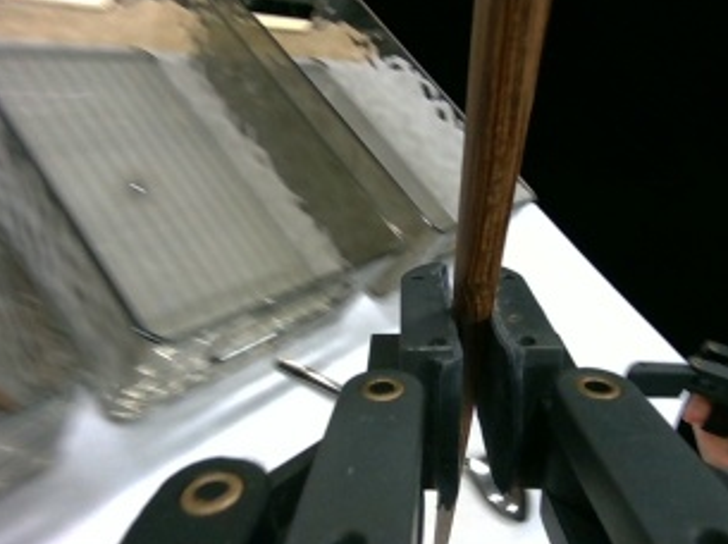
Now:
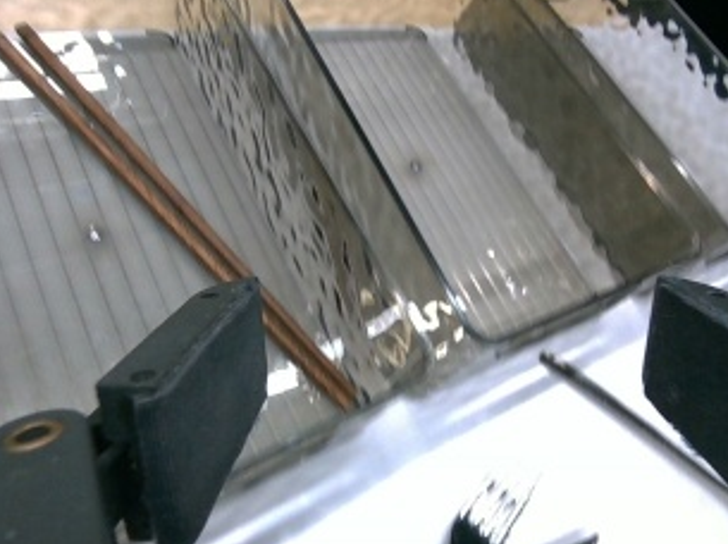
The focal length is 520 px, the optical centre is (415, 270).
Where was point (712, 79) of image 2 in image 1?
[433, 105]
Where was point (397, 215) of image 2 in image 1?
[67, 227]
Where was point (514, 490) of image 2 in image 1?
hidden
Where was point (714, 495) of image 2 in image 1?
hidden
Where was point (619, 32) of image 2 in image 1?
[357, 64]
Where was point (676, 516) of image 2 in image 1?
hidden
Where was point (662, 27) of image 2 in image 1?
[390, 61]
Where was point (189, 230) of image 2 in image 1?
out of view
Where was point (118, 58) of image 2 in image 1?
out of view
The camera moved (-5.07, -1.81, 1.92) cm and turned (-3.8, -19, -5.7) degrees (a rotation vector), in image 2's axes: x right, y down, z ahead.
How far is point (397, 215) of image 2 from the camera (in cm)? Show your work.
Same point in image 1: (67, 227)
Lens distortion: small
With the camera's turn undone = (67, 227) rotated by (3.8, 19, 5.7) degrees = (282, 178)
Shift in x = 282 - 397 = -115 px
Pixels from centre = 282 - 415 = -133 px
Depth = (focal length * move right - pixels from centre * move ahead) / shift = (520 * (-5.07) - (-133) * 1.92) / (-115) = (-2636.4 - (-255.36)) / (-115) = -2381.04 / (-115) = 20.7 cm
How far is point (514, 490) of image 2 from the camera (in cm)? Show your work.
Same point in image 1: hidden, so can't triangulate
Estimated depth ≈ 24.1 cm
